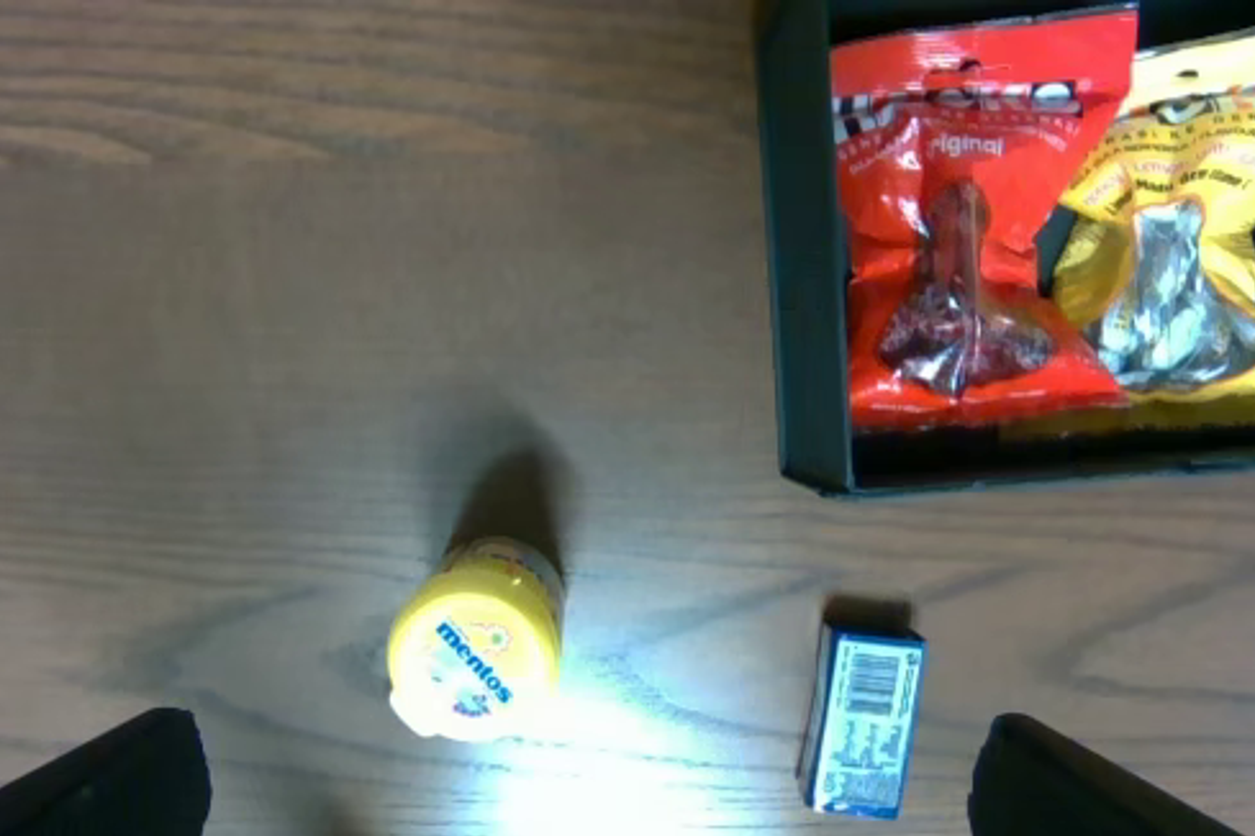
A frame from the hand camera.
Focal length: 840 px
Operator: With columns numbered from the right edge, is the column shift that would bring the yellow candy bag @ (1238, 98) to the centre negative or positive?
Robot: Positive
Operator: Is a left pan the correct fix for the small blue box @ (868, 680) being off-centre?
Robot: No
